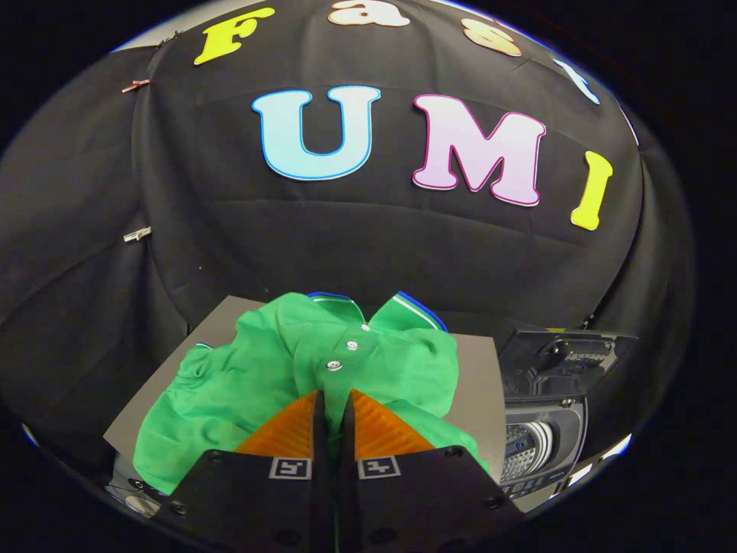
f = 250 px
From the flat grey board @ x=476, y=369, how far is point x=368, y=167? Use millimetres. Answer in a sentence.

As the crow flies, the flat grey board @ x=476, y=369 to point x=368, y=167 is 621 mm.

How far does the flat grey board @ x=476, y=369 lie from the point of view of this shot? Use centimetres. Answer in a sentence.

In camera coordinates, the flat grey board @ x=476, y=369 has a depth of 24.5 cm.

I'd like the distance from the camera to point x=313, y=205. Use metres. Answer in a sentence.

The camera sees point x=313, y=205 at a depth of 0.712 m.

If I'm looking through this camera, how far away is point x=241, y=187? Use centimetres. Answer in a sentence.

Point x=241, y=187 sits 68.1 cm from the camera.

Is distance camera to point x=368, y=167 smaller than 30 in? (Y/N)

Y

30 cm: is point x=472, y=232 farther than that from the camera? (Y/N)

Y

